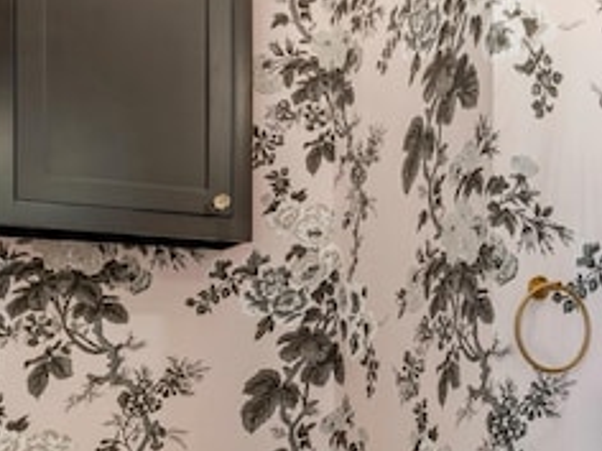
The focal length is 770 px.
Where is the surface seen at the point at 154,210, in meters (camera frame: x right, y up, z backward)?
(-0.31, 0.02, -1.83)

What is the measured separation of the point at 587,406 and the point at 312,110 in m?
1.20

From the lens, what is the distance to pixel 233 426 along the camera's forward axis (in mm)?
2075

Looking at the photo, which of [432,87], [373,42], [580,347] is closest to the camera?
[580,347]

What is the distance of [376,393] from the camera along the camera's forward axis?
75.5 inches

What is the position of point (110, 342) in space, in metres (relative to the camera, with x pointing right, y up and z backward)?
(-0.46, -0.30, -2.03)

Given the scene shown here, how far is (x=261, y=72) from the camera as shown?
2.23m

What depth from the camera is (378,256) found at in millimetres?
1946

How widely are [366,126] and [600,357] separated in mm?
917

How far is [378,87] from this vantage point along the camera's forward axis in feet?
6.57

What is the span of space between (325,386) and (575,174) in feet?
3.26

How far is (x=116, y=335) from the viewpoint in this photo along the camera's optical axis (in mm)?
2035

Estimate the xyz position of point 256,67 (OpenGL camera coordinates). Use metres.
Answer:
(-0.10, 0.41, -2.23)

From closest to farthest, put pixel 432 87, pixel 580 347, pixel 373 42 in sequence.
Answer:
pixel 580 347, pixel 432 87, pixel 373 42

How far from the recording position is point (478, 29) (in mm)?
1531

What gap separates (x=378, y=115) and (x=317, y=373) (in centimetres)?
72

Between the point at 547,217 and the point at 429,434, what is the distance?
547 millimetres

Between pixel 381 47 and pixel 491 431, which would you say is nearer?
pixel 491 431

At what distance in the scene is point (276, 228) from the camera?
86.1 inches

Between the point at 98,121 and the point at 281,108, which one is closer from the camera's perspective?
the point at 98,121

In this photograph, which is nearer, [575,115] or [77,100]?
[575,115]

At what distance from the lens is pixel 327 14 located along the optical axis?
230 cm

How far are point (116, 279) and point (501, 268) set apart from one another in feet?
3.39
